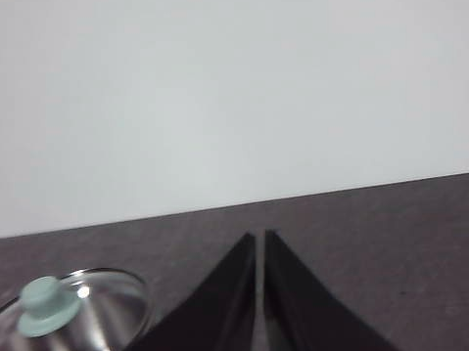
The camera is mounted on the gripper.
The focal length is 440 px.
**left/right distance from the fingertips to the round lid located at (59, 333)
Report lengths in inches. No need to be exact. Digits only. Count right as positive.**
-6

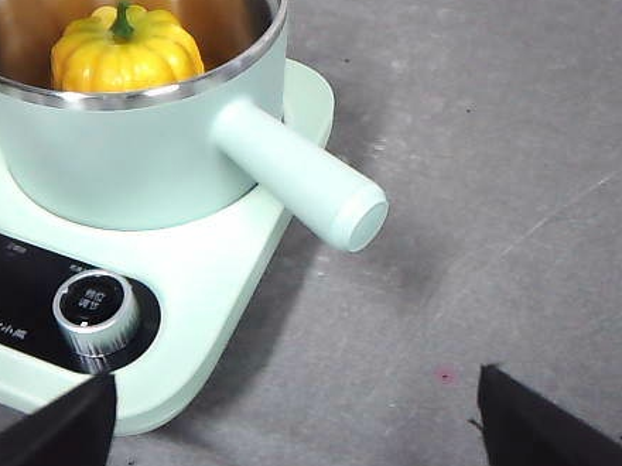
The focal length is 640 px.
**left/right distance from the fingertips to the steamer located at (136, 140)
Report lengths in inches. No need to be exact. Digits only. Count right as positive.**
-3

